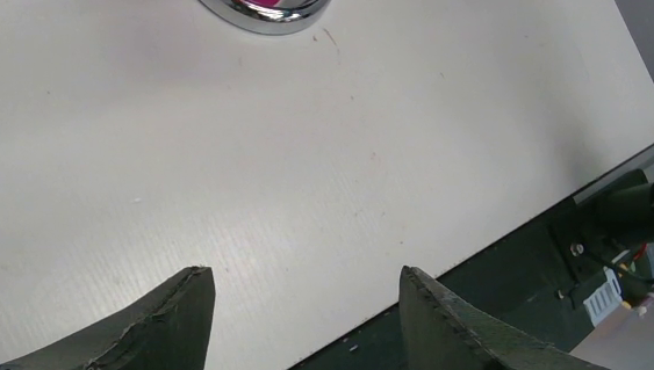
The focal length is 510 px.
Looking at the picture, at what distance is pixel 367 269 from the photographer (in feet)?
1.344

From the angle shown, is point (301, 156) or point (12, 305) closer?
point (12, 305)

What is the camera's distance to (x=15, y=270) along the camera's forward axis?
0.958 feet

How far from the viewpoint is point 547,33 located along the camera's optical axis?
61.9 cm

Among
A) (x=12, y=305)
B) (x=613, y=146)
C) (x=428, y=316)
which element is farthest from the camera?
(x=613, y=146)

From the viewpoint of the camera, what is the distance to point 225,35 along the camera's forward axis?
405mm

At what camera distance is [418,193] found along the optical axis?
456 millimetres

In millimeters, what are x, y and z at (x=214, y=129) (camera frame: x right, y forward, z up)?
(-85, 379, 42)

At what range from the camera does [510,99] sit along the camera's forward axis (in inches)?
21.79

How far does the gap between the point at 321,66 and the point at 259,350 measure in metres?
0.242

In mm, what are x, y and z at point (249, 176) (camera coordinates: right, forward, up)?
(-59, 382, 6)

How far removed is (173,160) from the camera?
357 mm

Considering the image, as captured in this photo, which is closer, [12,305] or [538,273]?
[12,305]

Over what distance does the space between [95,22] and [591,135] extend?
54.4cm

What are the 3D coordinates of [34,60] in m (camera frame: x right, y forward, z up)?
(-0.195, 0.331, 0.083)

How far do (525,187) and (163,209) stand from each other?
367mm

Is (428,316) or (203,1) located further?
(203,1)

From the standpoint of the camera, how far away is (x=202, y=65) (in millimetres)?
388

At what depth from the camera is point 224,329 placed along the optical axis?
1.121 ft

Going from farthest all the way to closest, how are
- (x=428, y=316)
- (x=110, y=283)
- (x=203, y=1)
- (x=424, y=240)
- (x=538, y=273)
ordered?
(x=538, y=273)
(x=424, y=240)
(x=203, y=1)
(x=110, y=283)
(x=428, y=316)

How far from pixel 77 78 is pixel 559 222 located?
470 millimetres

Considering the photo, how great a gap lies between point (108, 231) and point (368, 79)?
26.1 centimetres

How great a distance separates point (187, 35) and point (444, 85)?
25.4 centimetres
